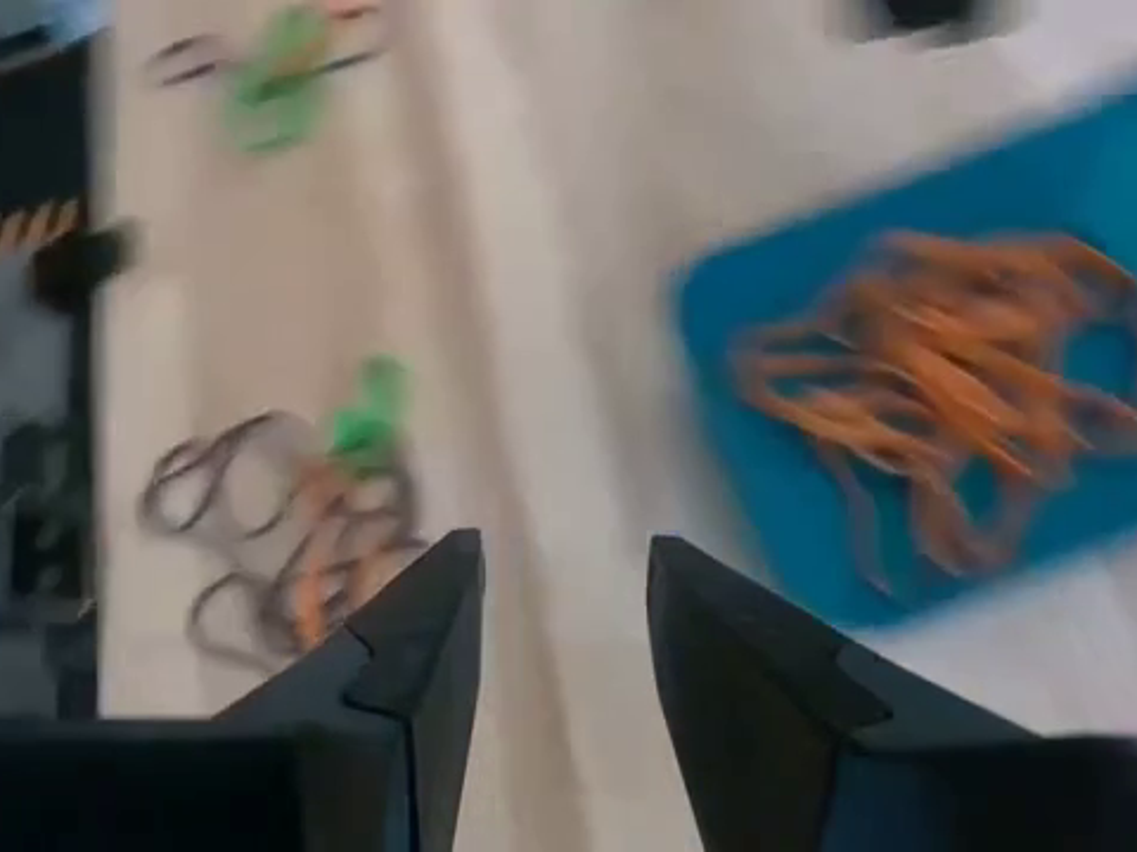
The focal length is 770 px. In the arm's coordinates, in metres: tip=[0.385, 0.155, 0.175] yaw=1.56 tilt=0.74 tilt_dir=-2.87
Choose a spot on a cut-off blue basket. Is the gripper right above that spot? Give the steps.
Cut-off blue basket: pixel (1128, 176)
Spot straight below the gripper: (655, 648)
Error right in the picture ≈ 0.175 m
Error up in the picture ≈ 0.154 m
Picture right, in the arm's axes = (cos(yaw), sin(yaw)) = (cos(1.56), sin(1.56)) = (0.011, 1.000)
Picture up, in the arm's axes = (-sin(yaw), cos(yaw)) = (-1.000, 0.011)
Move = error right × picture right + error up × picture up = 0.175 × (0.011, 1.000) + 0.154 × (-1.000, 0.011) = (-0.152, 0.177) m
Goal = tip + move = (0.385, 0.155) + (-0.152, 0.177) = (0.233, 0.332) m
Length of the move = √((-0.152)² + 0.177²) = 0.233 m
Lined up (within 0.02 m)? 0.233 ≥ 0.02, so no
